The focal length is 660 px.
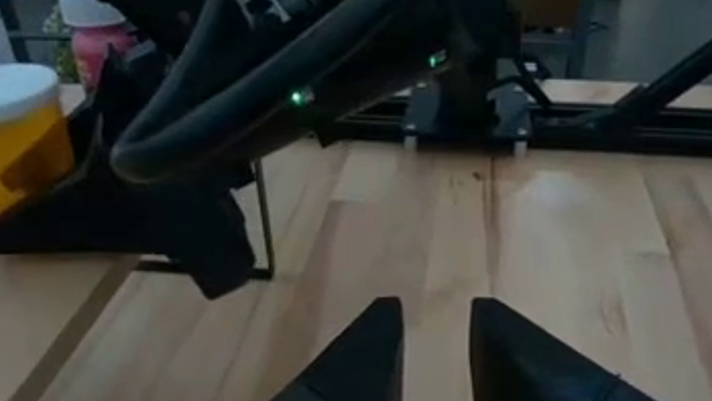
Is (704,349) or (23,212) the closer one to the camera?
(23,212)

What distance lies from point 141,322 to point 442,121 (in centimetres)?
35.0

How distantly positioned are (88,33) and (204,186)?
0.176m

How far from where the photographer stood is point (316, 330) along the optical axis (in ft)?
1.452

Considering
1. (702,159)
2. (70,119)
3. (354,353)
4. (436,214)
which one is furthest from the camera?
(702,159)

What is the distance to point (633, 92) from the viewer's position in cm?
63.5

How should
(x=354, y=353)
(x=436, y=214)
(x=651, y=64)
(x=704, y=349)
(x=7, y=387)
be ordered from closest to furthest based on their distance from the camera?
(x=354, y=353) < (x=7, y=387) < (x=704, y=349) < (x=436, y=214) < (x=651, y=64)

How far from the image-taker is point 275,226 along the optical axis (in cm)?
55.1

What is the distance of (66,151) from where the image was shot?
27.6 centimetres

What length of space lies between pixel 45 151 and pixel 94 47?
0.102m

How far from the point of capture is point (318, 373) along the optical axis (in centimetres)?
7.6

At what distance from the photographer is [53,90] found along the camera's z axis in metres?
0.263

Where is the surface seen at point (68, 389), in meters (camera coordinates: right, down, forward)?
(-0.176, 0.116, 0.407)

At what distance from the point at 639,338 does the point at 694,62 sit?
0.305m

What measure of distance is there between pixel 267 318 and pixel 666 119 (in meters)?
0.456

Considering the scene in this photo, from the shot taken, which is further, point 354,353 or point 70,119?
point 70,119

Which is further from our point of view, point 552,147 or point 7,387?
point 552,147

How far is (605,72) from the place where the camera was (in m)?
2.826

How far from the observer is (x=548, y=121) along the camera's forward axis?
25.91 inches

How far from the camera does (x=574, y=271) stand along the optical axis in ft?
1.593

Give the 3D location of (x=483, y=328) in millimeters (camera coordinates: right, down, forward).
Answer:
(19, 19, 95)

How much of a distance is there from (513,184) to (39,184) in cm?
42.5

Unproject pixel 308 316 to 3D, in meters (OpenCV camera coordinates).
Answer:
(-0.032, 0.080, 0.455)
